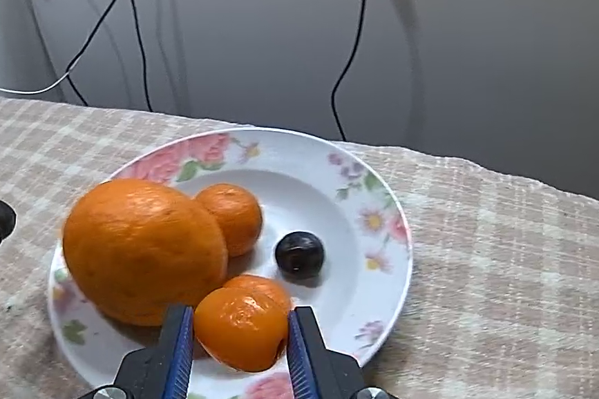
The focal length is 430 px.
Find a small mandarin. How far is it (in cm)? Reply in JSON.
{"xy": [241, 330], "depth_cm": 11.4}
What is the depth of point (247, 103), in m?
0.509
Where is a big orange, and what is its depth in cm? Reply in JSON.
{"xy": [146, 249], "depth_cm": 15.4}
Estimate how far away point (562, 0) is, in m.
0.254
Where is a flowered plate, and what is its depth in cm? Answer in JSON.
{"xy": [307, 183], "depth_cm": 24.1}
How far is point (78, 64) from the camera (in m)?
0.591
